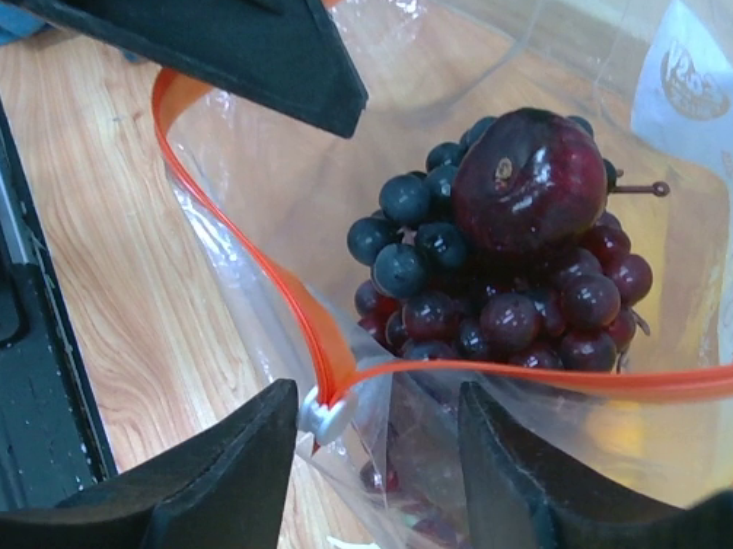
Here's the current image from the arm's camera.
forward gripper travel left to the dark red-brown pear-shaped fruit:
58 millimetres
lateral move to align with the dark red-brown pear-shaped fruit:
45 millimetres to the right
